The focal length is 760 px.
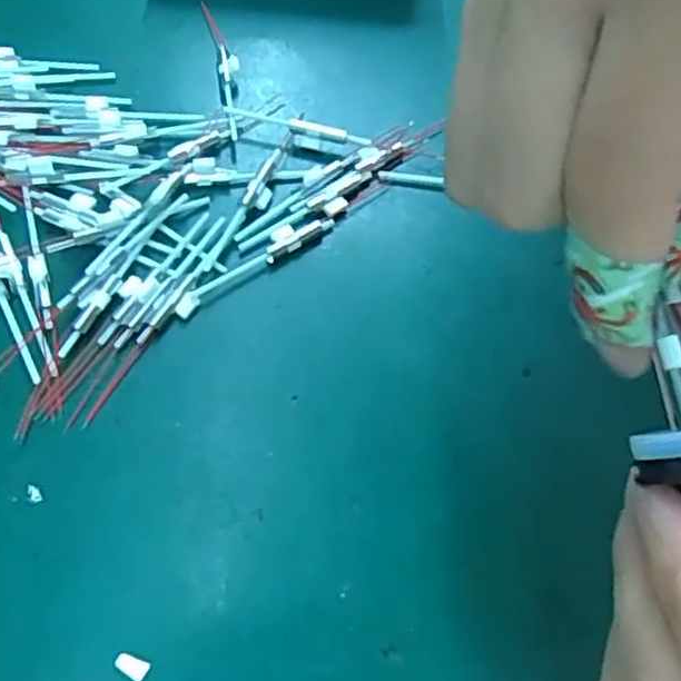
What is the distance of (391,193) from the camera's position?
0.289 metres

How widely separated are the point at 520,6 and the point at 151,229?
16.8 centimetres

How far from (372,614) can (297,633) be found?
2.1cm

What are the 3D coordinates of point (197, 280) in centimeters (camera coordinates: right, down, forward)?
(-4.9, -2.1, 25.9)

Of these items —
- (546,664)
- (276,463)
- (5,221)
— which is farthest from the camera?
(5,221)

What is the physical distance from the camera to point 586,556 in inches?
8.62

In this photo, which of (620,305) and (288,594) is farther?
(288,594)

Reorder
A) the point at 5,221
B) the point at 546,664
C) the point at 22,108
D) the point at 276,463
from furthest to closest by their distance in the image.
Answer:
the point at 22,108, the point at 5,221, the point at 276,463, the point at 546,664

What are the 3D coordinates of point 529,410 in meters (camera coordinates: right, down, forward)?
(0.059, 0.021, 0.247)

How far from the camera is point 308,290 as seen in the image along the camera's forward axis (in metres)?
0.271

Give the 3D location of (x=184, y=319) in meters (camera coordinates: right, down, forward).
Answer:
(-0.053, -0.008, 0.255)

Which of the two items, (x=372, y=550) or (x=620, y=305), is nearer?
(x=620, y=305)

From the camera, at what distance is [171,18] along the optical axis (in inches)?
13.14

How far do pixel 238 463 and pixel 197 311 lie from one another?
2.13 inches

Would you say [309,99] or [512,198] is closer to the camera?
[512,198]

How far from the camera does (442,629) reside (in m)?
0.217

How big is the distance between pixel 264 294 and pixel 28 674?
0.130m

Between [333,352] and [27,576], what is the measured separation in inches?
4.39

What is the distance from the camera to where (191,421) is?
24.0cm

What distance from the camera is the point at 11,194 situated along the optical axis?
10.61 inches

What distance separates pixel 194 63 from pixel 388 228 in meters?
0.117

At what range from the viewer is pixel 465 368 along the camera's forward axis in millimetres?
258

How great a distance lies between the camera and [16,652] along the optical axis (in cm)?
20.7
